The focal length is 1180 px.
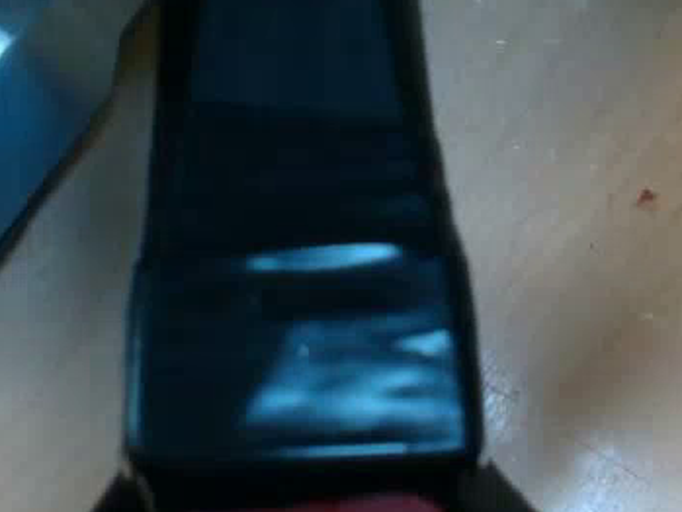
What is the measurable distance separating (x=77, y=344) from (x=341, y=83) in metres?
0.183

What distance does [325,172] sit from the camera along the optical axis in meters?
0.091

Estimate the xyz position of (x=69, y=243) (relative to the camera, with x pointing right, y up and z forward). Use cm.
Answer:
(-6.3, 0.3, 27.0)

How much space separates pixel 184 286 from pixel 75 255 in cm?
18.9

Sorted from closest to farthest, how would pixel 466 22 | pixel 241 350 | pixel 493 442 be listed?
pixel 241 350 → pixel 493 442 → pixel 466 22

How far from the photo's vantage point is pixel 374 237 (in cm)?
9.0

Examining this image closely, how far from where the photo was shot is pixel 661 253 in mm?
274

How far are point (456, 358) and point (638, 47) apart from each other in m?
0.216

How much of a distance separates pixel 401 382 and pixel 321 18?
30 mm

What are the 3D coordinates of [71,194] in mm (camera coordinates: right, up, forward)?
(-63, 14, 273)

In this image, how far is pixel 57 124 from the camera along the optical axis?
0.833ft

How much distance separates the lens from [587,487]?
0.849 feet

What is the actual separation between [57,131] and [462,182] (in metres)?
0.093

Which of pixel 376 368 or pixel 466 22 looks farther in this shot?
pixel 466 22

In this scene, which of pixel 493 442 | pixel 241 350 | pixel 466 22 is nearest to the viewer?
pixel 241 350

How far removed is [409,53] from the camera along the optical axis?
9.6 cm

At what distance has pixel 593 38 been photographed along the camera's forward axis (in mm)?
288

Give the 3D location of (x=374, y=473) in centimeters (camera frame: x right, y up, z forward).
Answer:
(0.2, -1.6, 8.6)

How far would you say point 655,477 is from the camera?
260 mm

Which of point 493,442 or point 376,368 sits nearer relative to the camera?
point 376,368

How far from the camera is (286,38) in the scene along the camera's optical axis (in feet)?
0.308

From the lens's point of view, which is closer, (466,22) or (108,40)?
(108,40)
